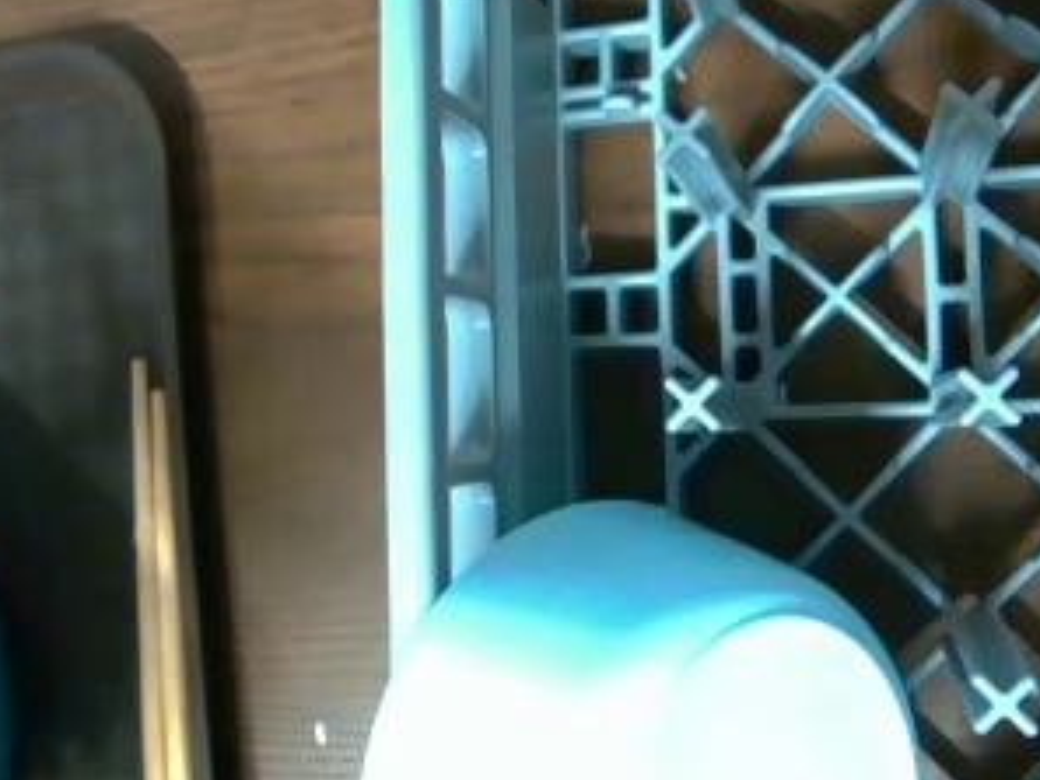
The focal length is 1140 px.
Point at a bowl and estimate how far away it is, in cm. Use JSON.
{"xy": [642, 774], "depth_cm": 18.8}
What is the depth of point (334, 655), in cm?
33.4
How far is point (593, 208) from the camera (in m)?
0.314
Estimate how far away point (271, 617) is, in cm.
34.1
